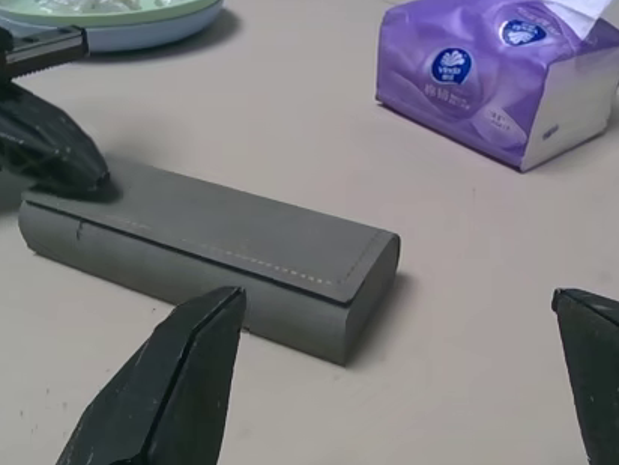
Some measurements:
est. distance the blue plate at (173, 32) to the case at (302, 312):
33.0 centimetres
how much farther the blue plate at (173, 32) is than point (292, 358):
25.6 centimetres
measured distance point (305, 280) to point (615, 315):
11.9 centimetres
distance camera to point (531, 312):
23.2 centimetres
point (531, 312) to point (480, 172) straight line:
11.4 centimetres
